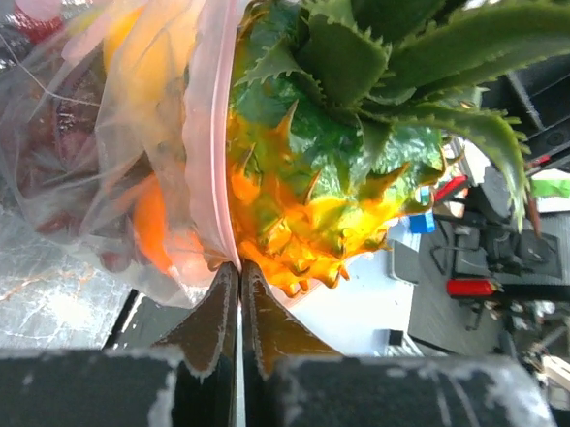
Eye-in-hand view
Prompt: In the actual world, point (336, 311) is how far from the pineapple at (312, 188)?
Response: about 51.6 cm

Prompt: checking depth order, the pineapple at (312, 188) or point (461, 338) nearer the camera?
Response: the pineapple at (312, 188)

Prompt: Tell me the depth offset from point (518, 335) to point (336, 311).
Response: about -329.9 cm

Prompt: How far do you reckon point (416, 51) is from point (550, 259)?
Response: about 414.7 cm

